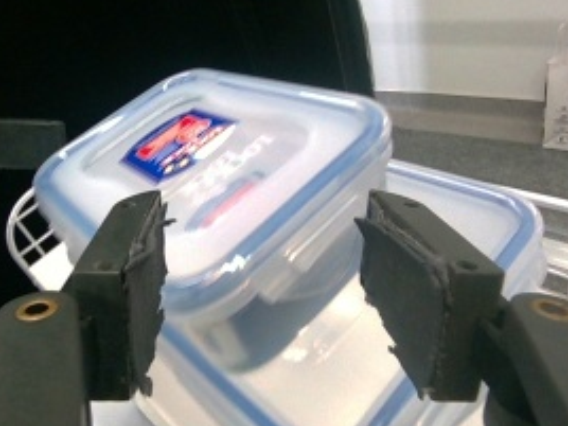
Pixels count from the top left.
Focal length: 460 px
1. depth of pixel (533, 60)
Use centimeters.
152.9 cm.
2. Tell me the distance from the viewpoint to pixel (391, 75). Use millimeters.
1882 mm.
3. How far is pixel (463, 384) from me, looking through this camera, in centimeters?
8.1 cm.
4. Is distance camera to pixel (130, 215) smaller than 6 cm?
No.
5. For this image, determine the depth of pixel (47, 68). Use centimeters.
103.8 cm.
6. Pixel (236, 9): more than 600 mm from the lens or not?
Yes.
